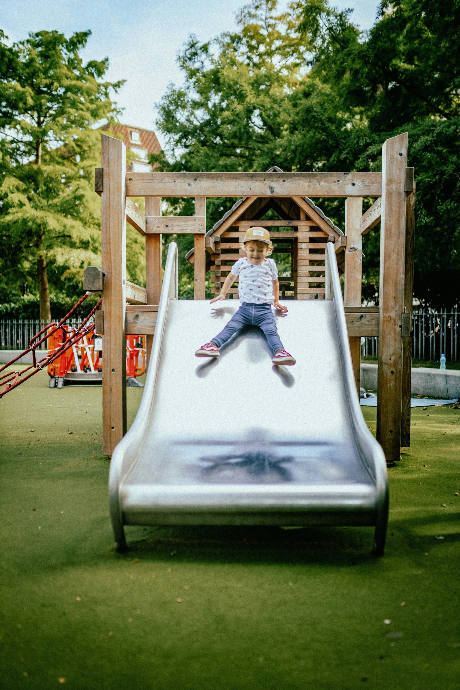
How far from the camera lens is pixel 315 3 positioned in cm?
1584

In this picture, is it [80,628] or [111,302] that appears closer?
[80,628]

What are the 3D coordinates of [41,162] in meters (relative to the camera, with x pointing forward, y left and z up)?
(22.80, 8.02, 7.79)

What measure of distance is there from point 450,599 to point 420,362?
49.2 feet

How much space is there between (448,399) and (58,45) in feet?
71.3

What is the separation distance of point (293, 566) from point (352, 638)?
2.21 feet

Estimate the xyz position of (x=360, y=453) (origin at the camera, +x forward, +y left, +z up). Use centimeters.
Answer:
(321, -78, -65)

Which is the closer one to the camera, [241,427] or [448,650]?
[448,650]

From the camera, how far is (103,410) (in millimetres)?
4867

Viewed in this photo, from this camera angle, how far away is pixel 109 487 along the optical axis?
8.80 feet

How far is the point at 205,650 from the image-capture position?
1.95 m

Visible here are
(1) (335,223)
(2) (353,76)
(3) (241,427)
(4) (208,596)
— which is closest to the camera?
(4) (208,596)

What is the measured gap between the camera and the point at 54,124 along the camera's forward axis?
71.8 ft

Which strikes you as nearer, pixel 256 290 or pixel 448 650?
pixel 448 650

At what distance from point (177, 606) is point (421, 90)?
51.7 feet

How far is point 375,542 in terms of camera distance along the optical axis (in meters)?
2.78

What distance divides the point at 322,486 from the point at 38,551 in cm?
156

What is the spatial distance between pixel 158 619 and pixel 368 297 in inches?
862

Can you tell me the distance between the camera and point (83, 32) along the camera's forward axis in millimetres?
23094

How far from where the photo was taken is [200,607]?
2264 mm

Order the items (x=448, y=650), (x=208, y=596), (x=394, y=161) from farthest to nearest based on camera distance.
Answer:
(x=394, y=161)
(x=208, y=596)
(x=448, y=650)

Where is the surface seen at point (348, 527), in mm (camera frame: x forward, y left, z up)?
(3293, -726, -1125)

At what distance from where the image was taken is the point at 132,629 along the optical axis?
2096 millimetres
